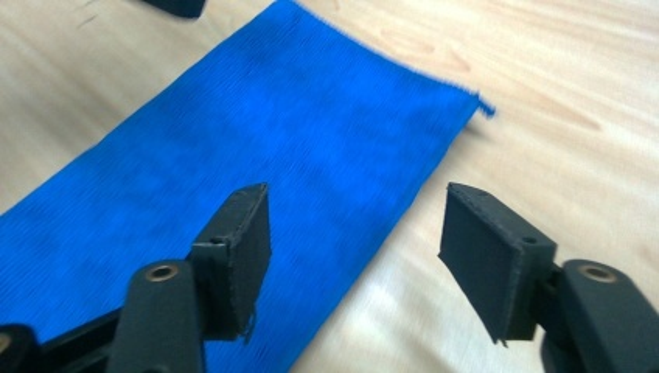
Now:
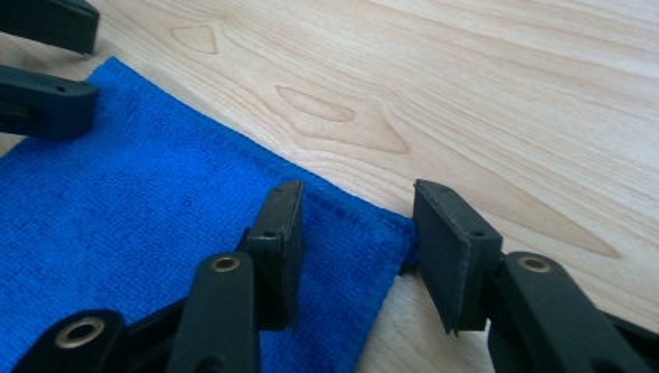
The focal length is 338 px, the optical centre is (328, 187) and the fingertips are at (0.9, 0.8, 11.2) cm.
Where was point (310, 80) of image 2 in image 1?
[403, 28]
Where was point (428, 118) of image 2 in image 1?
[483, 54]
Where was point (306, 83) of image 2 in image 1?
[401, 30]
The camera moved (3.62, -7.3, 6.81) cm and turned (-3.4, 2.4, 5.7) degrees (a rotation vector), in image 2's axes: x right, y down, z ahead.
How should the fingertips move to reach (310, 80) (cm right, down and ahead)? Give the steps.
Same point in image 1: (403, 28)
Lens distortion: small
Corrected for the turn = (403, 28) rotated by (3.4, -2.4, -5.7) degrees = (373, -2)
Parallax in y = -2 - 80 = -82 px
Pixels from centre = -2 - 187 = -189 px
Depth = (focal length * move down - pixels from centre * move ahead) / parallax = (338 * (-7.3) - (-189) * 6.81) / (-82) = (-2467.4 - (-1287.09)) / (-82) = -1180.31 / (-82) = 14.4 cm
Right of the camera = (x - centre x) * depth / focal length = (310 - 328) * 14.4 / 338 = -0.8 cm
Down from the camera = (y - centre y) * depth / focal length = (80 - 187) * 14.4 / 338 = -4.6 cm
Offset = (right, down, depth) - fingertips = (-0.8, -4.6, 14.4) - (0.9, 0.8, 11.2) = (-1.7, -5.4, 3.2) cm
If I closed now, would that point be between the fingertips? no
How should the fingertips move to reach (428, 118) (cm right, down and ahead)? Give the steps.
Same point in image 1: (483, 54)
Lens distortion: small
Corrected for the turn = (483, 54) rotated by (3.4, -2.4, -5.7) degrees = (455, 19)
Parallax in y = 19 - 118 = -99 px
Pixels from centre = 19 - 187 = -168 px
Depth = (focal length * move down - pixels from centre * move ahead) / parallax = (338 * (-7.3) - (-168) * 6.81) / (-99) = (-2467.4 - (-1144.08)) / (-99) = -1323.32 / (-99) = 13.4 cm
Right of the camera = (x - centre x) * depth / focal length = (428 - 328) * 13.4 / 338 = 4.0 cm
Down from the camera = (y - centre y) * depth / focal length = (118 - 187) * 13.4 / 338 = -2.7 cm
Offset = (right, down, depth) - fingertips = (4.0, -2.7, 13.4) - (0.9, 0.8, 11.2) = (3.1, -3.5, 2.2) cm
If I closed now, would that point be between the fingertips? no
